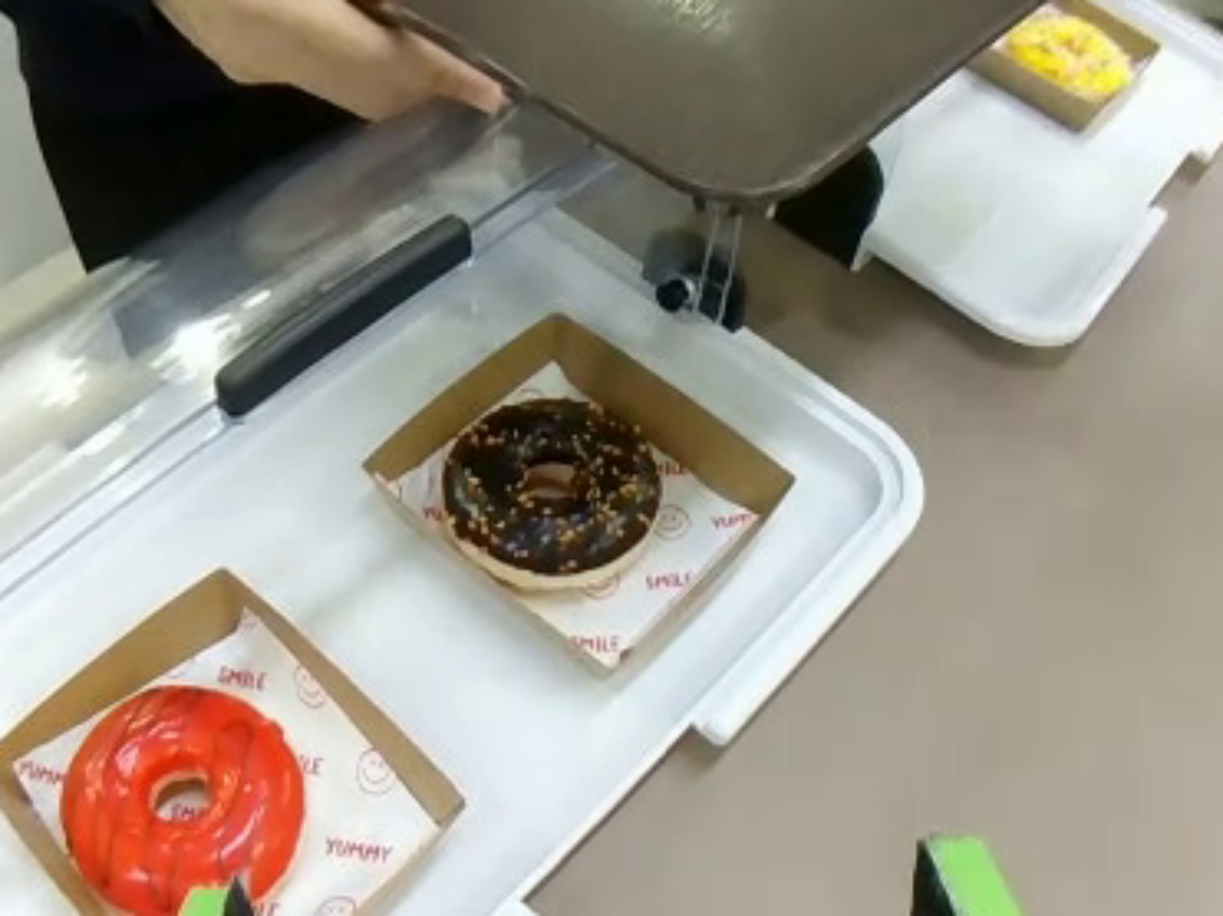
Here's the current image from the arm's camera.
<question>Give me the width of the chocolate donut located at (x=548, y=482), please. (in millimeters) Just the number.</question>
<answer>91</answer>
<question>closer one? the chocolate donut located at (x=548, y=482) / the white display tray located at (x=1016, y=219)</question>
<answer>chocolate donut</answer>
<question>Where along the depth axis is the red-glazed donut located at (x=176, y=736), counting from the camera (millimeters)? Just the number.</question>
<answer>421</answer>
